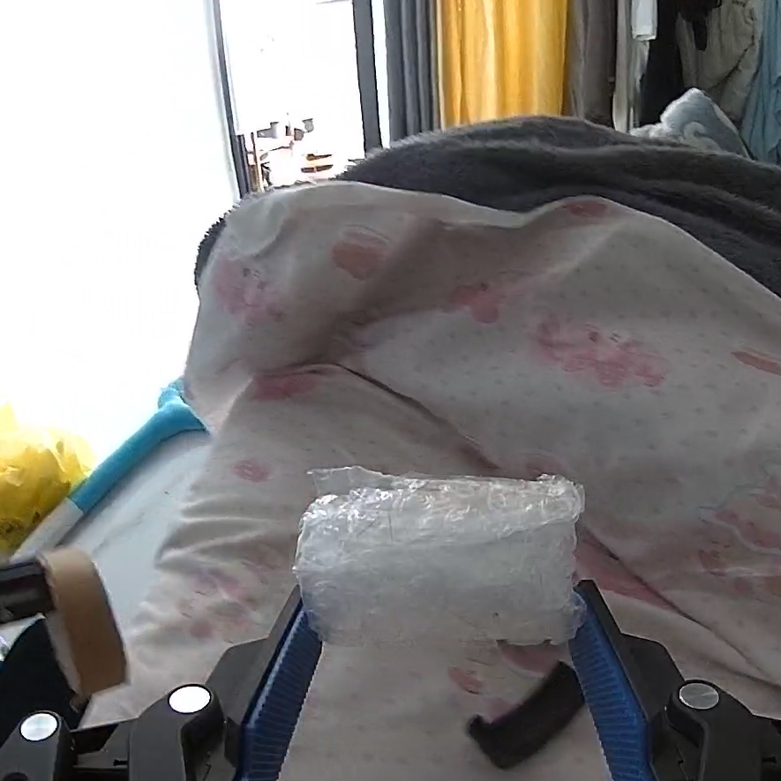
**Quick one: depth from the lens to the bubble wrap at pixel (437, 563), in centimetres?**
10.4 cm.

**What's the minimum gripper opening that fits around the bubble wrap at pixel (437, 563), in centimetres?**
3.6 cm.

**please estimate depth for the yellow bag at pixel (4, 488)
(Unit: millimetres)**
746 mm.

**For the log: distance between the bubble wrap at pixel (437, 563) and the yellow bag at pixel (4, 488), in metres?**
1.022 m.

